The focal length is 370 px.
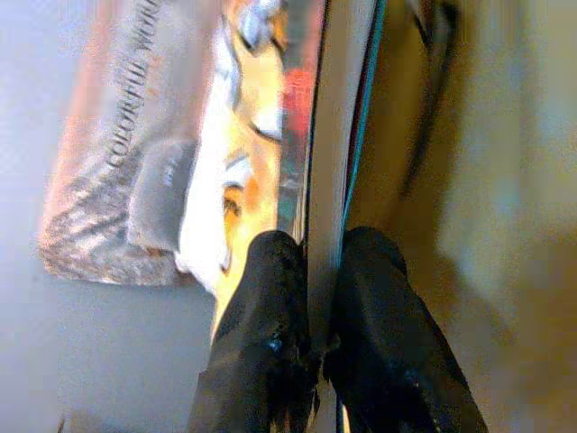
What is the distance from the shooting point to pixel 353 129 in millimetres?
77

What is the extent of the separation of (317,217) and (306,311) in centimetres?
1.8

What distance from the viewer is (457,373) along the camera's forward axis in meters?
0.067

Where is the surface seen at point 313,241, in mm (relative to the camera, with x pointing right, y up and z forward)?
(5, -6, 75)

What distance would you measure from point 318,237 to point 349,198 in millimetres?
11

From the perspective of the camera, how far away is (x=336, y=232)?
0.250 ft

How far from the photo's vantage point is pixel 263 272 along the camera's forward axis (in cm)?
7.0

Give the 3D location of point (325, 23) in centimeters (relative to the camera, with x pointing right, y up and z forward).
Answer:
(0.8, 3.8, 7.2)

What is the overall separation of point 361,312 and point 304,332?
12 millimetres

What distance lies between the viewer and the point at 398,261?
0.084 m

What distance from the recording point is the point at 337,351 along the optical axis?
2.79 inches

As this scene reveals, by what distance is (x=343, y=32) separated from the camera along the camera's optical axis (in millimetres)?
76

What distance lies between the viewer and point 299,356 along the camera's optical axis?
6.2 cm

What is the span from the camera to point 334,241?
0.251 feet

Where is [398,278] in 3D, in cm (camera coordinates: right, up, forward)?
(2.5, -1.5, 8.1)

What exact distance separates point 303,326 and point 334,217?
0.074 ft
